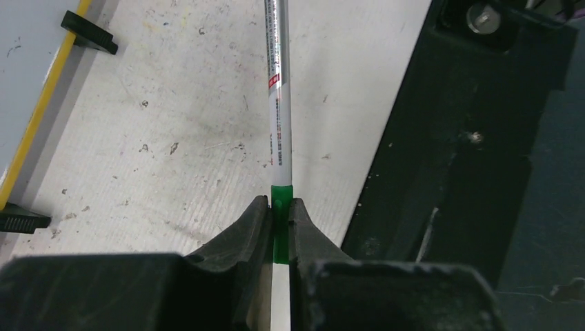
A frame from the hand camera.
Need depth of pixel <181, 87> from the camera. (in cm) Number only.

24.9

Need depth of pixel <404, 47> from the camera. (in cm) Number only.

26.3

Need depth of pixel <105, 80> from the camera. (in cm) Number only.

24.6

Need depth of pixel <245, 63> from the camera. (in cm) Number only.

25.4

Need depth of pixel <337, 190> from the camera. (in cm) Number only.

24.9

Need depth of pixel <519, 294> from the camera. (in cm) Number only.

24.8

